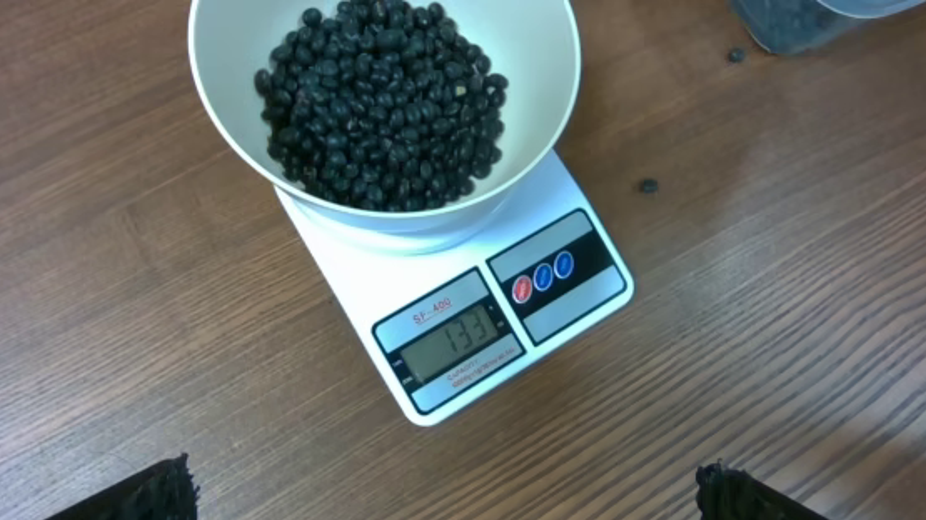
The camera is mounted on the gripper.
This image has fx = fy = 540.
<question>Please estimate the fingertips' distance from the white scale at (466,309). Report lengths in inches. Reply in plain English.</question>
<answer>The white scale lies roughly 8.0 inches from the fingertips.</answer>
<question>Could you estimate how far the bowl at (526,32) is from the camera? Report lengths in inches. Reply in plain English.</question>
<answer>From the viewpoint of this photo, the bowl is 10.8 inches away.</answer>
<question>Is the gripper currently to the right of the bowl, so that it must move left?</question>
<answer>no</answer>
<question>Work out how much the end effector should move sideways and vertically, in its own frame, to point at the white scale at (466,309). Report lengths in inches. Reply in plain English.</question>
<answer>The alignment correction needed for the white scale at (466,309) in gripper coordinates is 0.2 inches right and 2.4 inches down.</answer>
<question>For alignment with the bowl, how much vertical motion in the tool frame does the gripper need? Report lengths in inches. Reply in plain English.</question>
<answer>Relative to where the jaws point in the wrist view, the bowl is 2.9 inches up.</answer>
